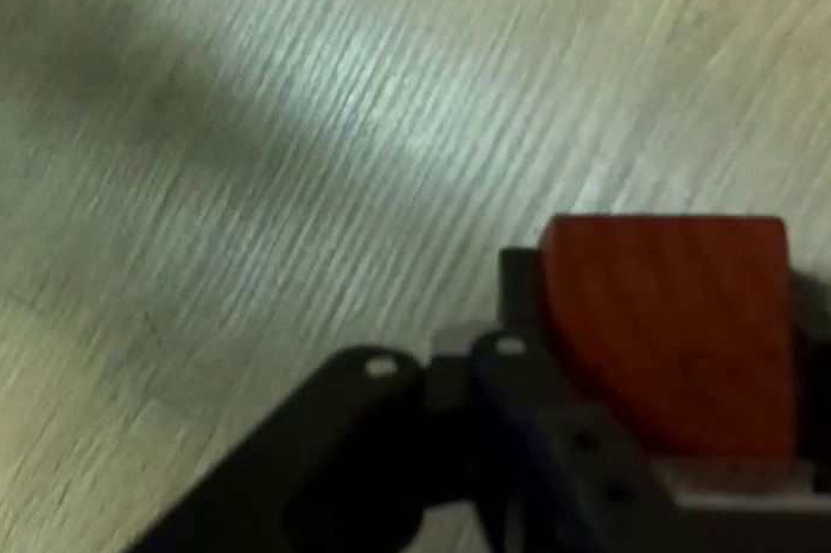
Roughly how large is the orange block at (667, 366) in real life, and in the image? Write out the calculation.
True size ≈ 4.0 cm
Edge pixels: (667, 456), (669, 215)
Size in pixels = √((669 − 667)² + (456 − 215)²) = 241 px
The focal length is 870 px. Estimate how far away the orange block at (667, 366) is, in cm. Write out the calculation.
Distance = focal length × true size ÷ size in pixels = 870 × 4.0 ÷ 241 = 14.4 cm
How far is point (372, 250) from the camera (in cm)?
21.3
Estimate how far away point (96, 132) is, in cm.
24.6
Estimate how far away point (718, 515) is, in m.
0.094
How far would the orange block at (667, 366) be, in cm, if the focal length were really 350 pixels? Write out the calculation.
Distance = focal length × true size ÷ size in pixels = 350 × 4.0 ÷ 241 = 5.8 cm
